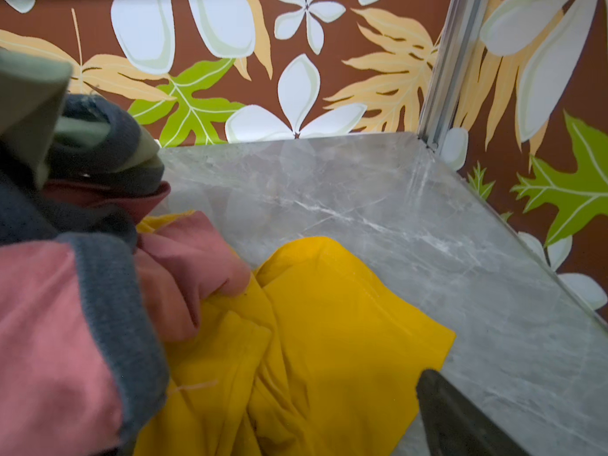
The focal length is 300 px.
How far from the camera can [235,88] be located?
0.43 metres

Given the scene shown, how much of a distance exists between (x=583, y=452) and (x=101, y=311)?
248mm

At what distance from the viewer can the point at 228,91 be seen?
1.414 feet

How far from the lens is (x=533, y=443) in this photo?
180 mm

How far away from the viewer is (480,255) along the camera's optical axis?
28.5cm

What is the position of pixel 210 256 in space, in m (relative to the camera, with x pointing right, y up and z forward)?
(-0.057, -0.016, 0.174)

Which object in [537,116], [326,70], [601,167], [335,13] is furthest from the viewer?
[326,70]

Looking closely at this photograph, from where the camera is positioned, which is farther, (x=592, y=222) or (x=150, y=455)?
(x=592, y=222)

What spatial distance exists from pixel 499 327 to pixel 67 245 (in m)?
0.27

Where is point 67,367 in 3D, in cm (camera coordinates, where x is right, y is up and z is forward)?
(-5.1, -2.8, 6.0)

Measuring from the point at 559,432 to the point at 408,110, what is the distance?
42.4 cm

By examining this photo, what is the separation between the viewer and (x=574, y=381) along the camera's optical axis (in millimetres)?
207

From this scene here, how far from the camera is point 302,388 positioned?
18.5 cm

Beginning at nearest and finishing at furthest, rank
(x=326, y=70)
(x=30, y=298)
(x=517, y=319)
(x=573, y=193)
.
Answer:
(x=30, y=298), (x=517, y=319), (x=573, y=193), (x=326, y=70)

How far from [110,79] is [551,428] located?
0.56 metres

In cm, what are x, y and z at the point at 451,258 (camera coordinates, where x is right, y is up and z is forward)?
(13.2, -2.6, 28.2)

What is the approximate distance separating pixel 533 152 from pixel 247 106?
14.53 inches

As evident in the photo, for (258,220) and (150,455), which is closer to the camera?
(150,455)

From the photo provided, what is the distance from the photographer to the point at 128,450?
8.4 cm

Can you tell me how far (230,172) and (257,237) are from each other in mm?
127

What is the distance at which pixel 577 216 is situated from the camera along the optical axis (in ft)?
1.03

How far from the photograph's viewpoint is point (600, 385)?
8.12 inches
